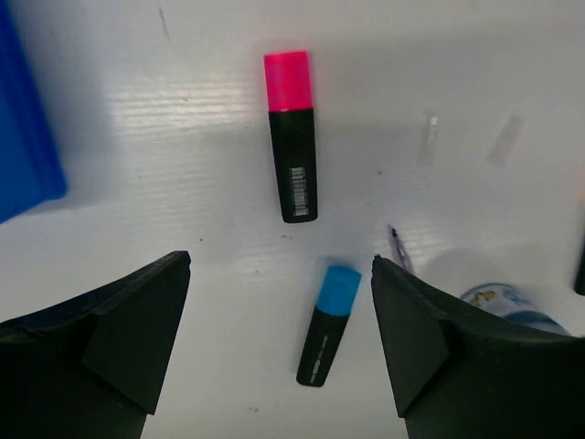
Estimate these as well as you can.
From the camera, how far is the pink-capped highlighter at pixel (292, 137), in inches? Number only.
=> 8.6
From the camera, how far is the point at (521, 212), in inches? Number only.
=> 10.2
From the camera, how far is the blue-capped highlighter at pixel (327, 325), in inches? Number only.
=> 10.4
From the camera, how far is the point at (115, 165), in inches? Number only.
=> 9.1
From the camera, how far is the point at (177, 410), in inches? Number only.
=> 11.9
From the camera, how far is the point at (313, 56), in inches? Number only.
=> 8.6
